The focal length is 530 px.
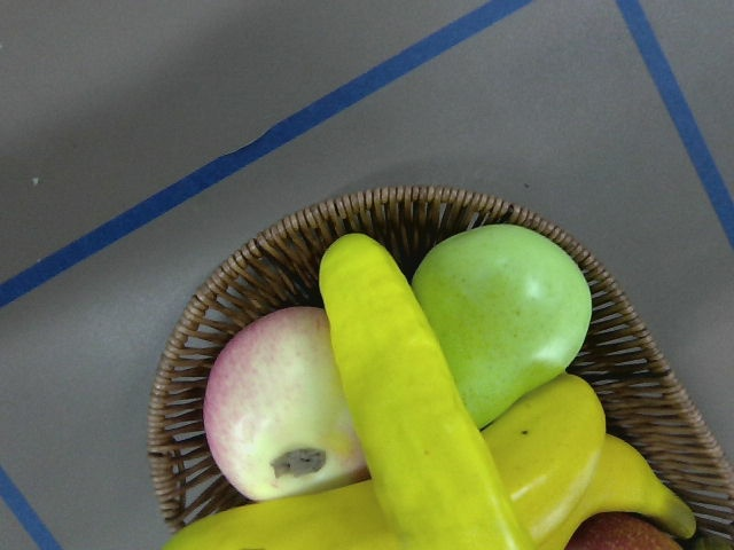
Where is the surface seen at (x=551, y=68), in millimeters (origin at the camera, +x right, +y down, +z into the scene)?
(89, -100, 257)

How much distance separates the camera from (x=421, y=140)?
0.853 feet

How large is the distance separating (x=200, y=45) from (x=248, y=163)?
0.06 meters

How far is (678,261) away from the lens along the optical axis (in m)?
0.27

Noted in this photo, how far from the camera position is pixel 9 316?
265mm

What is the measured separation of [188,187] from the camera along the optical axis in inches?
10.20

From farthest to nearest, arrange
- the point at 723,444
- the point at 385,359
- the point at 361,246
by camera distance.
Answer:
the point at 723,444
the point at 361,246
the point at 385,359

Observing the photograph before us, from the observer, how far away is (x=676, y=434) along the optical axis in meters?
0.25

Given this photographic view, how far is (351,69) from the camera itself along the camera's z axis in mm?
254

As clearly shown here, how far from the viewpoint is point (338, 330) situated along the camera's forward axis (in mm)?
191

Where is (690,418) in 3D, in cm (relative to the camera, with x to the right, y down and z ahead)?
(14.8, 6.7, 24.1)

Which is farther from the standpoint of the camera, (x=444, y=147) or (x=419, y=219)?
(x=444, y=147)

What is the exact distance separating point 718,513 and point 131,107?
0.34 metres

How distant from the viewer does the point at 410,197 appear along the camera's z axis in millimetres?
227

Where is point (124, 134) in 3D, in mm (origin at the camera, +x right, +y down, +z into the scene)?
(-117, -67, 255)

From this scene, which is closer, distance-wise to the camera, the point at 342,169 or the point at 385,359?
the point at 385,359

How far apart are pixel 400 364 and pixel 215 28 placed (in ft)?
0.61

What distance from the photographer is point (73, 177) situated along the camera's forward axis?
257 millimetres

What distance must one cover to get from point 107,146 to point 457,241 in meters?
0.17

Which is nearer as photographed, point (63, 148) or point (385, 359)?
point (385, 359)

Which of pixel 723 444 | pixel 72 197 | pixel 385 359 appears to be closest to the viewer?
pixel 385 359

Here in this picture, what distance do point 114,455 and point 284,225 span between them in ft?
0.53

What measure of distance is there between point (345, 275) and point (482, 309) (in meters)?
0.05
